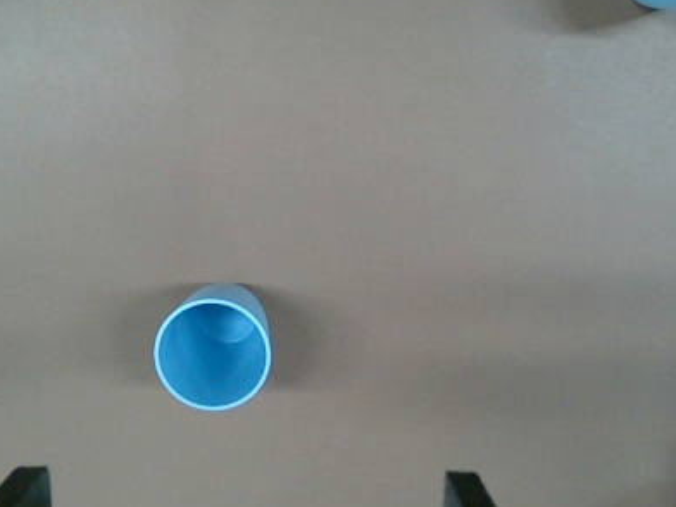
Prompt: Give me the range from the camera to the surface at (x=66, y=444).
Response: 558 millimeters

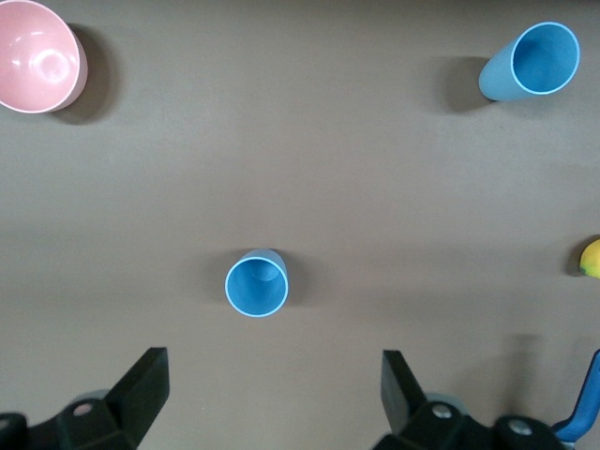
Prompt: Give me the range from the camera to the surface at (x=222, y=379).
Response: 582 millimeters

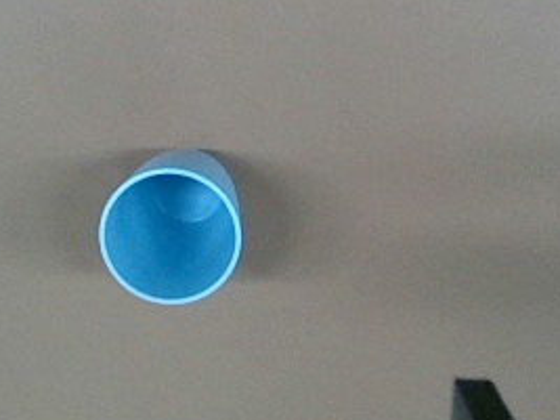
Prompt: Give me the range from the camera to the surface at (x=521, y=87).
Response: 530 millimeters

